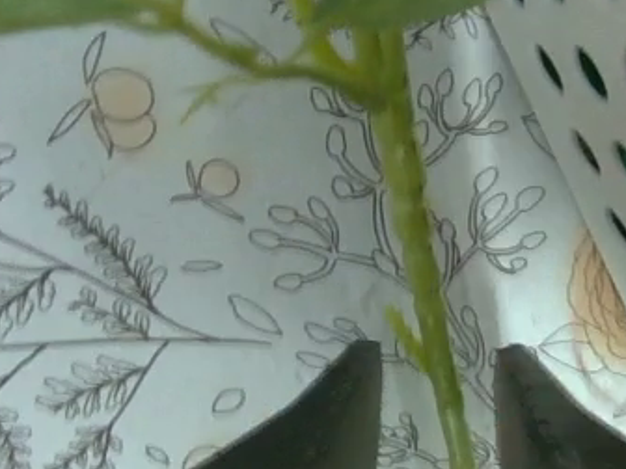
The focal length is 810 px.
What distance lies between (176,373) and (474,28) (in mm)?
82

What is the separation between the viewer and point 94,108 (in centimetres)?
13.9

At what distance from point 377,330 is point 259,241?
2.8 cm

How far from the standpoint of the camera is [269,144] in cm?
14.4

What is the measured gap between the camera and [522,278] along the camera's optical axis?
0.155 metres

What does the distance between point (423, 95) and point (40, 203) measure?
0.222 feet

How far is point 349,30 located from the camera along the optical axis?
0.141m

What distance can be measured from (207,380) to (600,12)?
0.317 feet

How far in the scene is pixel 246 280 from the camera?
148mm

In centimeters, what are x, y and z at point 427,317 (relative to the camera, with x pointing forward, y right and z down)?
(15.4, 2.2, 1.6)

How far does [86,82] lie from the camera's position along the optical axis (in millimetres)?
138

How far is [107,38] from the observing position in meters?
0.137

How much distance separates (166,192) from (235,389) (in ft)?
0.126

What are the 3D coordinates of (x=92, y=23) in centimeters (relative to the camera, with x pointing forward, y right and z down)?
(13.6, -3.4, -3.4)

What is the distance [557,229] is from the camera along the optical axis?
0.153 m

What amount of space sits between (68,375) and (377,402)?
56 mm

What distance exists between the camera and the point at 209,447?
15.4 cm

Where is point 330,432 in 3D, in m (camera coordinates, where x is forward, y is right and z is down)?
(0.098, 0.002, 0.024)
